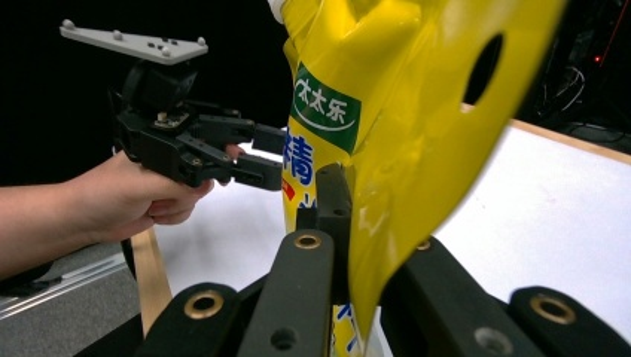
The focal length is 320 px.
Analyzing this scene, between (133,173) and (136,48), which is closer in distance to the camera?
(136,48)

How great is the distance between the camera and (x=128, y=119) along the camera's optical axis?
0.235 metres

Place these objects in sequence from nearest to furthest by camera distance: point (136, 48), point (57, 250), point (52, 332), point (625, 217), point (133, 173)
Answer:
point (136, 48), point (133, 173), point (57, 250), point (625, 217), point (52, 332)

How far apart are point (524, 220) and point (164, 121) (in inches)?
13.54

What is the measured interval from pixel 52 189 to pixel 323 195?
0.278m

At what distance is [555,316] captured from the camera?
2.19 inches

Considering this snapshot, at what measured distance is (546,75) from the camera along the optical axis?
150.8 cm

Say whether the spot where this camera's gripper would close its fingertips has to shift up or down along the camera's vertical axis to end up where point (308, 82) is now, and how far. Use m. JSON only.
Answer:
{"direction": "up", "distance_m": 0.041}

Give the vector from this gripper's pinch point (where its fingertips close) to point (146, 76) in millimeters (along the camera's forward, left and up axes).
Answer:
(120, 130, 80)

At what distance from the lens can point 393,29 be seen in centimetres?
8.4

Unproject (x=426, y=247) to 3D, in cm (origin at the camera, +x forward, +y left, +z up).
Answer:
(7.1, -2.5, -1.5)

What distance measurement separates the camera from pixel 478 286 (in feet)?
0.193

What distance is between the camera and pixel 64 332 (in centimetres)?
99.6

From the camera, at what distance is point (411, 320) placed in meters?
0.066

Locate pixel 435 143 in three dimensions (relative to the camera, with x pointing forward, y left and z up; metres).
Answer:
(0.060, -0.022, 0.006)

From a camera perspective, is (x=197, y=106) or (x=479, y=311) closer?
(x=479, y=311)

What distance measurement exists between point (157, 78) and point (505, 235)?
0.333 meters

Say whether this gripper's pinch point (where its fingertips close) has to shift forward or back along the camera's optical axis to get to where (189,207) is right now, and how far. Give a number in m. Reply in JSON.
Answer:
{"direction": "forward", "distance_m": 0.176}

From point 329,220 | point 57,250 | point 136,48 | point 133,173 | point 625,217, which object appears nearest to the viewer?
point 329,220

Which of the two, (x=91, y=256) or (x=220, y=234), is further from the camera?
(x=91, y=256)

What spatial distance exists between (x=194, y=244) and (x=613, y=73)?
1986mm

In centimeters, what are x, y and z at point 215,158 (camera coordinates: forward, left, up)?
(23.2, 7.2, 1.4)

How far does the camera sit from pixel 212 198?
42.2cm

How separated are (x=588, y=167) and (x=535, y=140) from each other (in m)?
0.075

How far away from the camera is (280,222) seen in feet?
1.207

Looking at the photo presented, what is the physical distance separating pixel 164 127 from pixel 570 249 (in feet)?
1.177

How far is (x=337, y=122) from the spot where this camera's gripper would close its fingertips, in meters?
0.026
